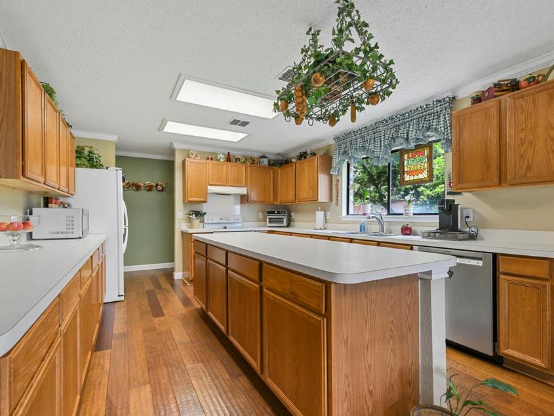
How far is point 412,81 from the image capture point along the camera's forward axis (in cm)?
279

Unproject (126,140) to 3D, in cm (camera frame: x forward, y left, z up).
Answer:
(448, 260, 116)

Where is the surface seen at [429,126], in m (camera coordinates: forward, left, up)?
(3.15, -1.67, 0.90)

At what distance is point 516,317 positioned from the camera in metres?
2.06

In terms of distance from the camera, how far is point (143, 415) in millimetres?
1463

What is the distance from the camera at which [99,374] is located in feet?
5.98

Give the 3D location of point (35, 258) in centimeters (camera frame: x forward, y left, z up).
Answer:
(145, 139, -29)

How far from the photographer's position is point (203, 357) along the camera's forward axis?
209cm

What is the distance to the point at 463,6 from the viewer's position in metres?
1.85

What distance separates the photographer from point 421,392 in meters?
1.42

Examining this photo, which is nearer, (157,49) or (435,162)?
(157,49)

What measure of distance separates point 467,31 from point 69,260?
3.04m

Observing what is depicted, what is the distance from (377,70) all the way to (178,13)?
133 cm

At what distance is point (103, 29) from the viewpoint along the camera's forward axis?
6.12 ft

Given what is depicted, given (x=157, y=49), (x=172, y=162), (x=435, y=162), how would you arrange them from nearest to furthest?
1. (x=157, y=49)
2. (x=435, y=162)
3. (x=172, y=162)

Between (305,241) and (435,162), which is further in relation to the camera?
(435,162)

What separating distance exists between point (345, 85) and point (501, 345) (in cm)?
221

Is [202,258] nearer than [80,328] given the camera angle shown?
No

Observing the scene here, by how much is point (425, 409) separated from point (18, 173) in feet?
8.10

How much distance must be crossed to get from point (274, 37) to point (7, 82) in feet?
5.61

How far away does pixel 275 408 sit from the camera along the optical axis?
1560mm

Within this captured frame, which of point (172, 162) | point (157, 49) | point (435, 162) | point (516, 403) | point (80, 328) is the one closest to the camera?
point (80, 328)

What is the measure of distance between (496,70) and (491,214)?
133 cm
